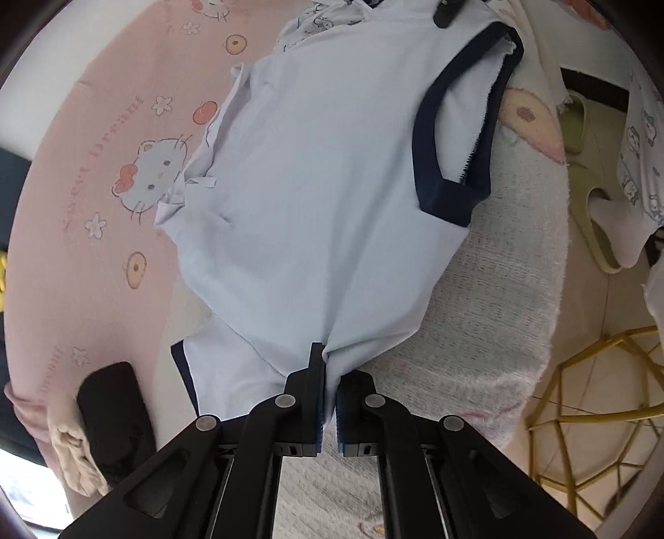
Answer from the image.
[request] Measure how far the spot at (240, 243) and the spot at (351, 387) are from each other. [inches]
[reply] Looks like 5.0 in.
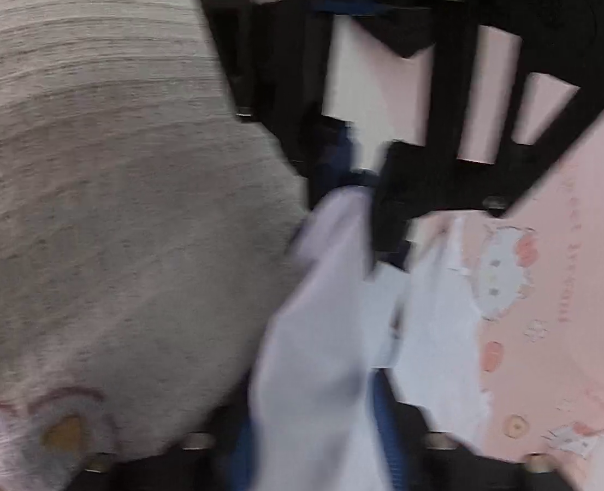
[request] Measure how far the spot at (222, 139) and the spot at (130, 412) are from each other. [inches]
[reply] Looks like 4.4 in.
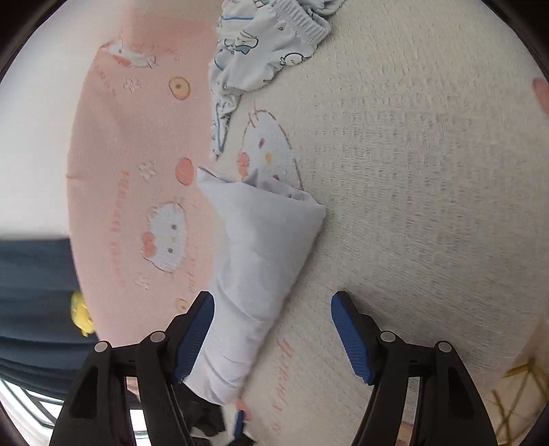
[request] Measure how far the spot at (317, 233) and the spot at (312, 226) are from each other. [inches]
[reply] Looks like 0.2 in.
